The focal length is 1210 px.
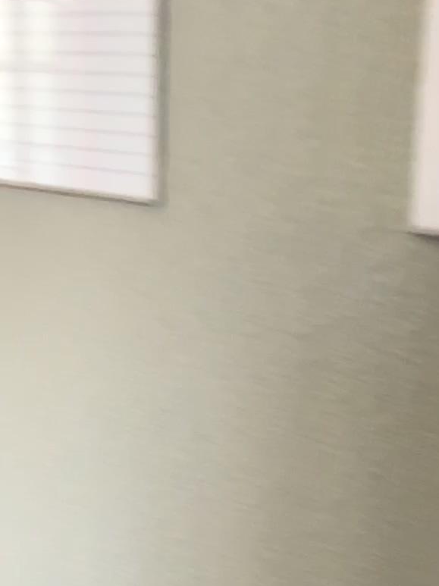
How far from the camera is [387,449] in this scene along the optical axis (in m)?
0.76

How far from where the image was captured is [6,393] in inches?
40.2

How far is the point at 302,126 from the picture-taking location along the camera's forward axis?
788 millimetres

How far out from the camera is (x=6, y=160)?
0.99 m

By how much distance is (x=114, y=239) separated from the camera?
917 mm

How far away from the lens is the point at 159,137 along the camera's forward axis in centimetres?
88

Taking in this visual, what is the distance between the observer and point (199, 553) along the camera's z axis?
89 centimetres

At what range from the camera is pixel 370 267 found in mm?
761

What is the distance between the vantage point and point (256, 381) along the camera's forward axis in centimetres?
83
